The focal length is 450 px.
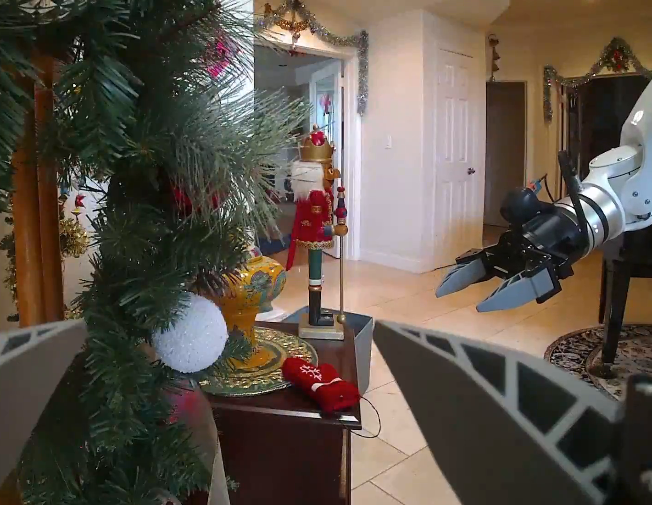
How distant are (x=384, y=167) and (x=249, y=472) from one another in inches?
147.55

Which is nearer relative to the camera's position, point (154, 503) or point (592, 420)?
point (592, 420)

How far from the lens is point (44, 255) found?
29.4cm

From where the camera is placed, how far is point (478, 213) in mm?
4632

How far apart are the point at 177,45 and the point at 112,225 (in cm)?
13.9

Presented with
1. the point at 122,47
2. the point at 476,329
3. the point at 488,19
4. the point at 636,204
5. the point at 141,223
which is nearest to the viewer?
the point at 122,47

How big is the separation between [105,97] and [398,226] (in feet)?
13.018

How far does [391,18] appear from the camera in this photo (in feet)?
12.545

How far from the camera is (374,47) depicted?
13.088 ft

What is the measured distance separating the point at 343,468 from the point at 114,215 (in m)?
0.480

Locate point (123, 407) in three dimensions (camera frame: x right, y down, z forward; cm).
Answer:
(-12.8, 10.5, 27.6)

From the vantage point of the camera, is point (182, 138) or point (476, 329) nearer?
point (182, 138)

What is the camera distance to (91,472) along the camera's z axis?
0.330 m

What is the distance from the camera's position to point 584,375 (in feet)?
7.106

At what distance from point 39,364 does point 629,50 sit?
5828mm

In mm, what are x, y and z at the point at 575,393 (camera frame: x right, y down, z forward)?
(40, 23, 75)

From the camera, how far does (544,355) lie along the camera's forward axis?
94.51 inches

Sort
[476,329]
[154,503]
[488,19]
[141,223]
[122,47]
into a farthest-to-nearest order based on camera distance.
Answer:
[488,19]
[476,329]
[154,503]
[141,223]
[122,47]

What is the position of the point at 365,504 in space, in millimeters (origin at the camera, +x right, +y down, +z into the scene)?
(133, 747, 1354)

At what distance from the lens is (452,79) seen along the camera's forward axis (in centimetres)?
404.4

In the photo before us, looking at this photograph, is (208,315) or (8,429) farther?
(208,315)

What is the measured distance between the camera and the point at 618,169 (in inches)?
22.77

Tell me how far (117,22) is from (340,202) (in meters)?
0.574
